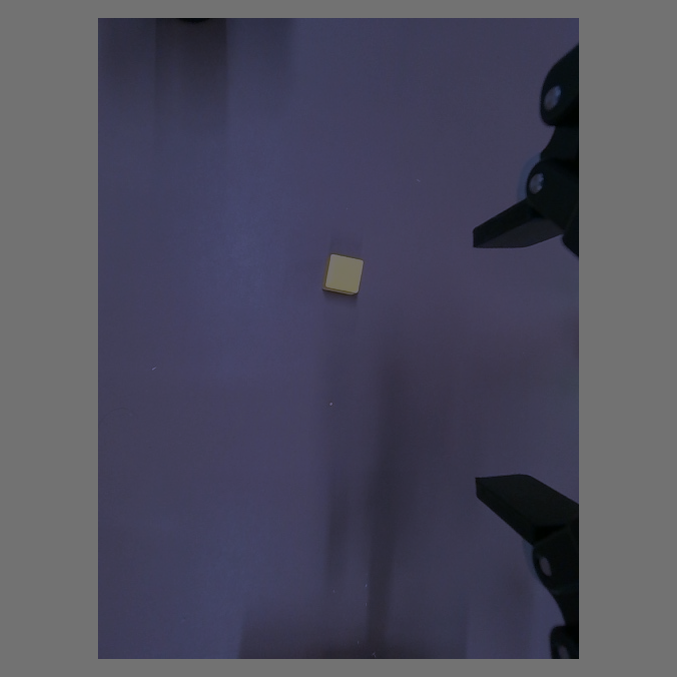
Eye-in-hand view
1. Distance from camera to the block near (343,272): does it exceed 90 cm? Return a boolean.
false
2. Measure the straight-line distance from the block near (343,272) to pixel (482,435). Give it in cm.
about 37.2 cm
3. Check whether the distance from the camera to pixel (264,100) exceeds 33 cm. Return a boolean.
true
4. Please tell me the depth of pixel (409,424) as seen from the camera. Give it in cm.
about 64.7 cm
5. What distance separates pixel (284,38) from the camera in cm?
about 59.2 cm
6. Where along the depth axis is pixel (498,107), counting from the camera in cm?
about 65.2 cm
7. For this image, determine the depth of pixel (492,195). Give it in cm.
about 65.6 cm
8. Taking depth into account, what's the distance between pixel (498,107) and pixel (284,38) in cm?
about 36.6 cm
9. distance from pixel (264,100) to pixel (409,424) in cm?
about 56.1 cm
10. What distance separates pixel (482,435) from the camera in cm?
about 66.9 cm
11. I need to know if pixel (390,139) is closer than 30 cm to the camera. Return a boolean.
false
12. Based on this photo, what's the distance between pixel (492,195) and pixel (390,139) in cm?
about 19.8 cm
